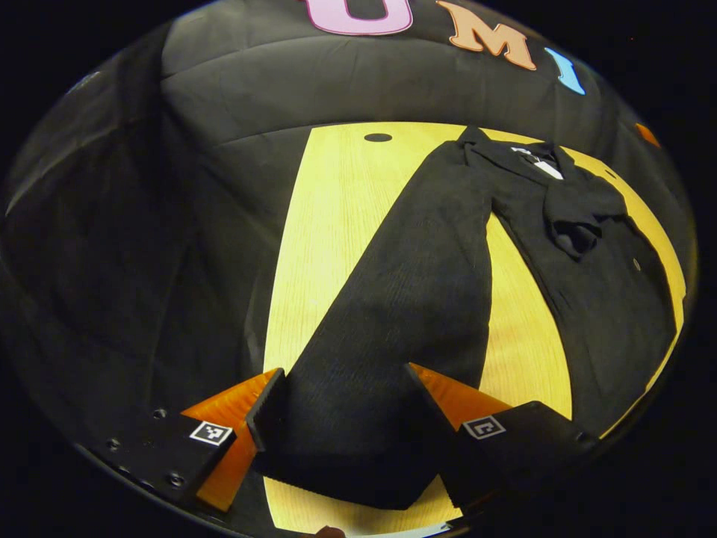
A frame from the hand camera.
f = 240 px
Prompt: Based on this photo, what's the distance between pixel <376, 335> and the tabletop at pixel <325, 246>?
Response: 11.2 centimeters.

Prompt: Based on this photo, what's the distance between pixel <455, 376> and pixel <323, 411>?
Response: 8.8 centimeters.

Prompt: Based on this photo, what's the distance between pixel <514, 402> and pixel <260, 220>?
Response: 87.6 centimeters.

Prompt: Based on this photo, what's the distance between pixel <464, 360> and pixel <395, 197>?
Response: 20.7 centimeters.

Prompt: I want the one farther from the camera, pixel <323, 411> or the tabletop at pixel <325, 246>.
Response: The tabletop at pixel <325, 246>.

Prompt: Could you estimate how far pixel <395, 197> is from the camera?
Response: 26.2 centimeters.

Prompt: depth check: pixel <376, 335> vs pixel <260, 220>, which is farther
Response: Pixel <260, 220>.

